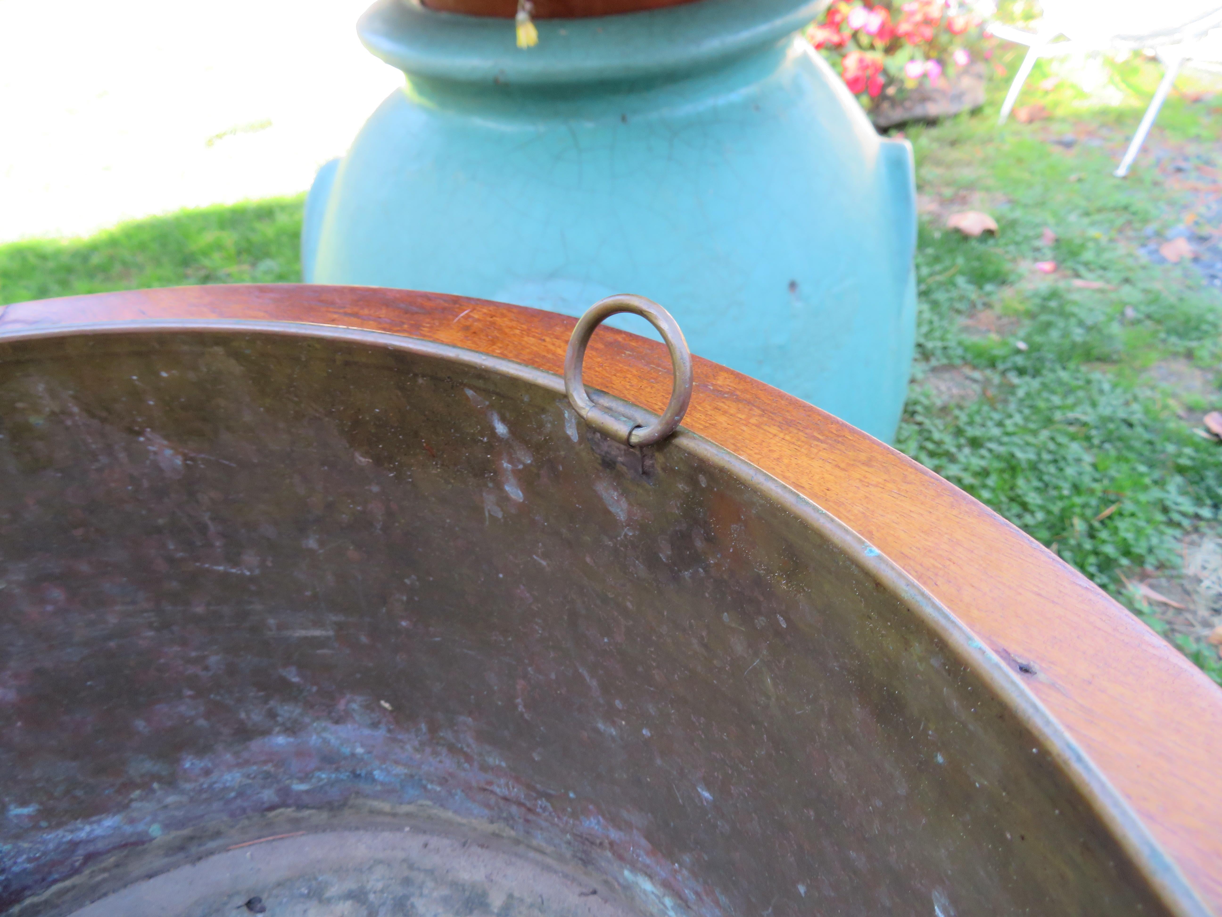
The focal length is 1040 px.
**Camera-to-point [683, 566] range?**
I'd say 0.88 meters.

**depth check: point [709, 184] vs the white metal chair leg located at [1150, 116], which is farther**
It's the white metal chair leg located at [1150, 116].

**For this image, is point [1114, 236] less than 1 meter away from the camera? Write 1 for yes and 0 for no.**
0

**How far does the camera sit from point [83, 260]?**
It's roughly 1.98 meters from the lens.

**How far apart are point [1114, 236] and the white metal chair leg located at [1150, 116] in real space, point to point?**
Approximately 0.33 meters.

